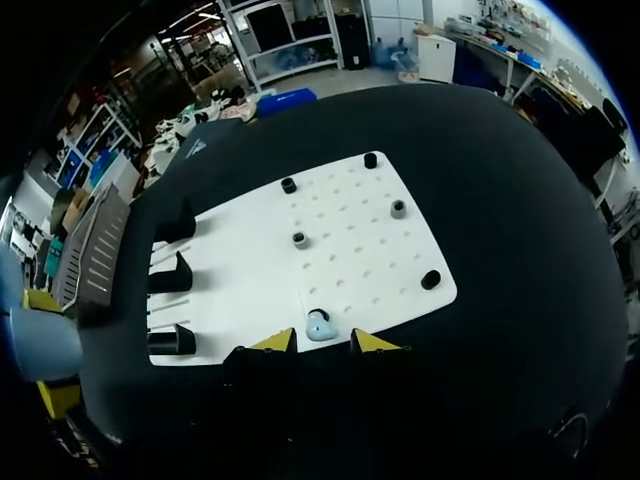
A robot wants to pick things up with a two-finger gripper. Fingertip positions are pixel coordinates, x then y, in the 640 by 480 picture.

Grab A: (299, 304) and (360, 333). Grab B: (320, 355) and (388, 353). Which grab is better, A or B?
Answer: A

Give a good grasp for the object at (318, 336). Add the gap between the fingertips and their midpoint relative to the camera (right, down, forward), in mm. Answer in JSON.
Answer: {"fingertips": [[295, 286], [361, 363]], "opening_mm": 67, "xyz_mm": [1, 47, 129]}

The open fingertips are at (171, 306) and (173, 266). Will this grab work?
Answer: Yes

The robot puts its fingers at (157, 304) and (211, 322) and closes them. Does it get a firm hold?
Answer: No

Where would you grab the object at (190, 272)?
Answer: [[153, 297], [207, 259]]

